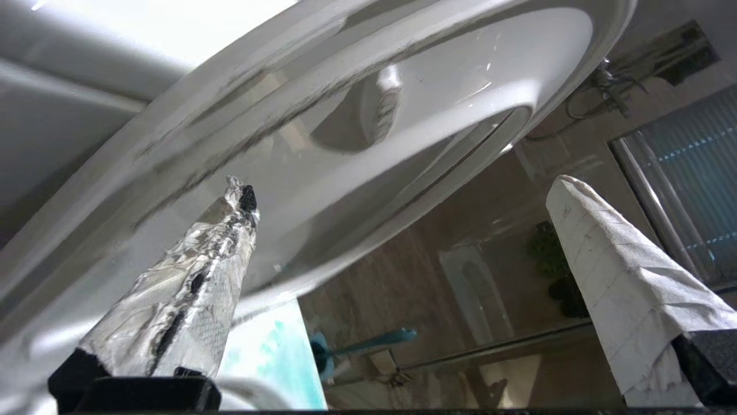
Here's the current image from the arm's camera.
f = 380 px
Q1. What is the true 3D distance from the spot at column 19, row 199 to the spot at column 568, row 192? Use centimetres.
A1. That's roughly 24.5 cm.

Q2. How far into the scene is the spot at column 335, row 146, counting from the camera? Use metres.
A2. That's 0.179 m.

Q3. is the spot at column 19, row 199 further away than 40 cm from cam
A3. No.

